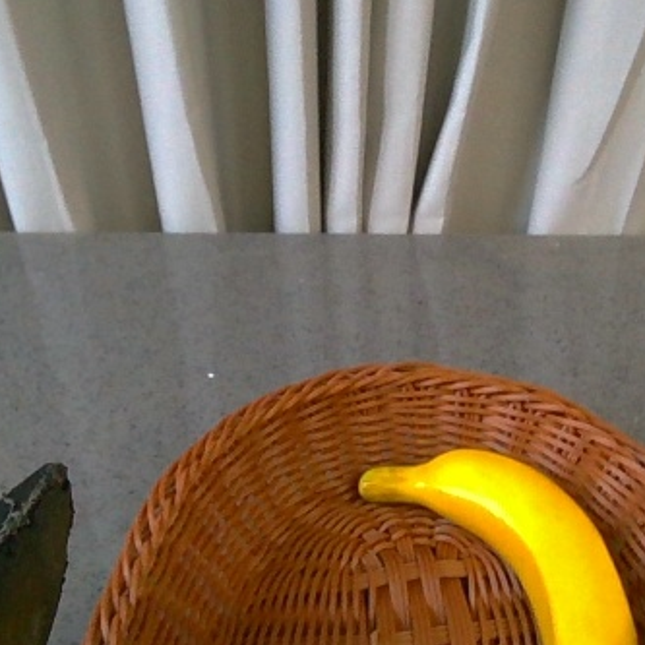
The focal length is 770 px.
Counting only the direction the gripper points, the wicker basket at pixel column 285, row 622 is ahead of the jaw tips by 15.0 centimeters.
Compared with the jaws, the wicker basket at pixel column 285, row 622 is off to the left.
